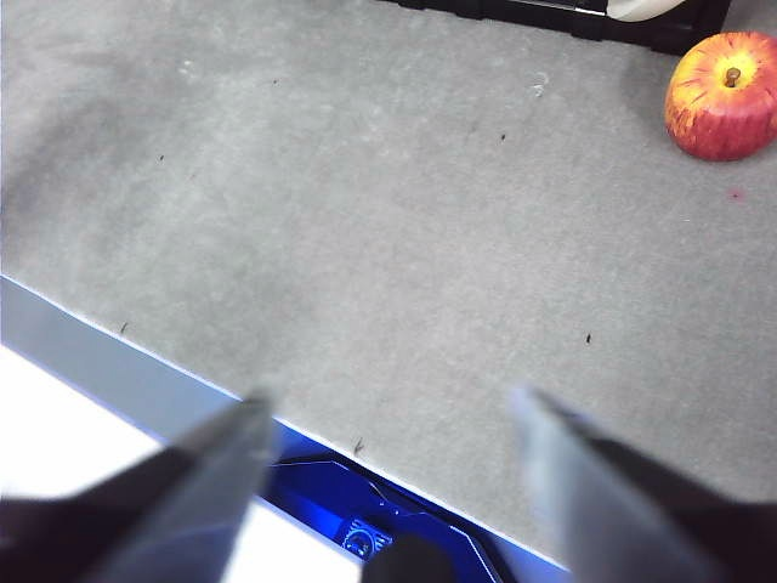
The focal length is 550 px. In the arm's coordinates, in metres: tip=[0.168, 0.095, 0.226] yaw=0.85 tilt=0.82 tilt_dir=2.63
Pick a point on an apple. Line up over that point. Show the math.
Apple: at (724, 94)
Spot straight below the gripper: (474, 482)
Error right in the image ≈ 0.166 m
Error up in the image ≈ 0.215 m
Image right, in the arm's axes = (cos(yaw), sin(yaw)) = (cos(0.85), sin(0.85)) = (0.660, 0.751)
Image up, in the arm's axes = (-sin(yaw), cos(yaw)) = (-0.751, 0.660)
Move = error right * image right + error up * image up = 0.166 * (0.660, 0.751) + 0.215 * (-0.751, 0.660) = (-0.052, 0.267) m
Target = tip + move = (0.168, 0.095) + (-0.052, 0.267) = (0.116, 0.362) m
Length of the move = sqrt((-0.052)^2 + 0.267^2) = 0.272 m
Lined up before the move (within 0.02 m)? 0.272 >= 0.02, so no
